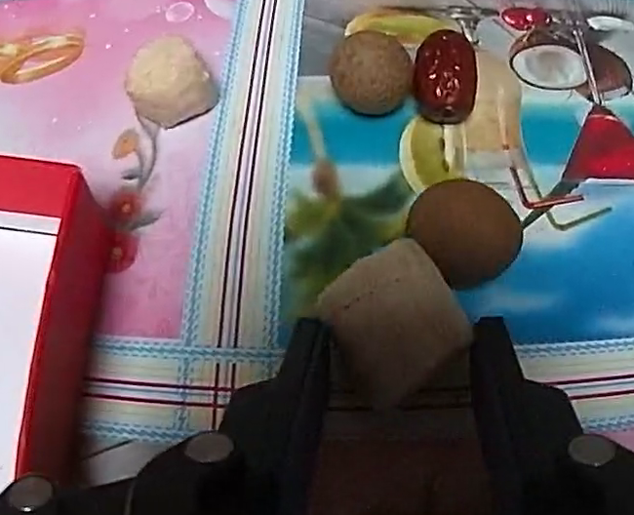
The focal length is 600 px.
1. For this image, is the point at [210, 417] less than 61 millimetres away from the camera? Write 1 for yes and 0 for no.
0
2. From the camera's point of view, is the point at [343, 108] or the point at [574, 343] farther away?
That would be the point at [343, 108].
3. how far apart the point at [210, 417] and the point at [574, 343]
They're about 83 millimetres apart.
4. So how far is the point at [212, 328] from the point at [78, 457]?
About 44 millimetres, straight-line.
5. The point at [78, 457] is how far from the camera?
It's 122 millimetres away.
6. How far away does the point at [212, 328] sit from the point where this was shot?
Estimated at 136 millimetres.
